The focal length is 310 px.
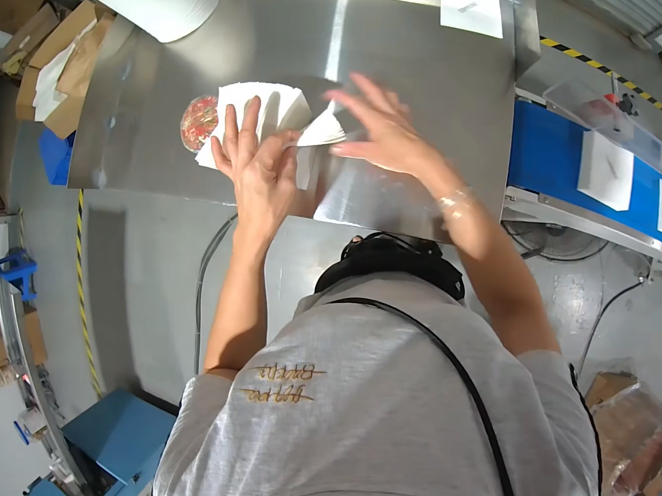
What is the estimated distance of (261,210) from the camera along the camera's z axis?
1.050 ft

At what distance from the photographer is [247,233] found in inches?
13.06

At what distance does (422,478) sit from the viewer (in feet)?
0.429

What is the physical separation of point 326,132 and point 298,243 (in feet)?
3.497

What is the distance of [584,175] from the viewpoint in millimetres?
385

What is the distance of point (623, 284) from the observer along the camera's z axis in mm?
1100

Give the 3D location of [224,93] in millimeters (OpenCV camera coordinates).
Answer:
(-142, -201, 346)

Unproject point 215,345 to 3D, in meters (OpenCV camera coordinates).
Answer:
(-0.149, 0.122, 0.356)

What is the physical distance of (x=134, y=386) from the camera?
1595mm

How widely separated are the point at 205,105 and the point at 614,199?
0.709 metres

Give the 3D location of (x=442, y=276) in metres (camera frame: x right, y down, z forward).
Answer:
(0.169, 0.042, 0.440)

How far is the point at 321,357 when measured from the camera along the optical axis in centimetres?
22.2

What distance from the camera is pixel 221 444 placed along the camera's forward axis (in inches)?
6.63

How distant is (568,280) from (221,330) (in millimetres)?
1539

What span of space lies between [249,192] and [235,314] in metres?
0.145

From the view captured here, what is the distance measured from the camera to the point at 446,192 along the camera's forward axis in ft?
1.086
